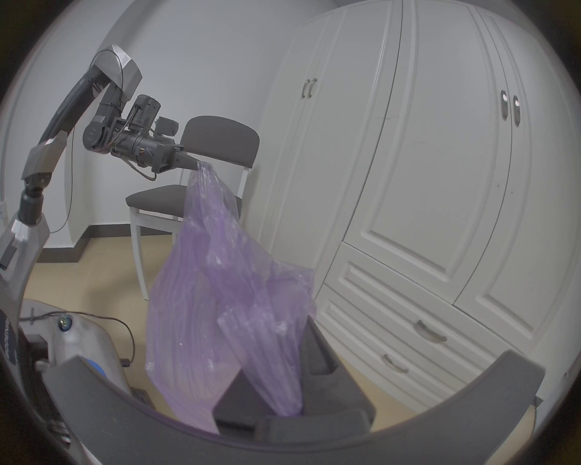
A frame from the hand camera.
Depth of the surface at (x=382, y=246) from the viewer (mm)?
It's about 433mm away.
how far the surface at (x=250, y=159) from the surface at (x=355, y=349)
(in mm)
roughly 947mm
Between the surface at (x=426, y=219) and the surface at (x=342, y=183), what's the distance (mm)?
~293mm
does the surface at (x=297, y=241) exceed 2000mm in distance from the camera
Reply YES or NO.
NO.
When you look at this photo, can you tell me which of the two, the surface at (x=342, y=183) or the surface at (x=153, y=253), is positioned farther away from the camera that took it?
The surface at (x=153, y=253) is the farther one.
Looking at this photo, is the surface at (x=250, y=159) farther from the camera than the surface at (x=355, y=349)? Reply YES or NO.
YES.
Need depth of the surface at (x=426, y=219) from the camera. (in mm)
343mm from the camera.
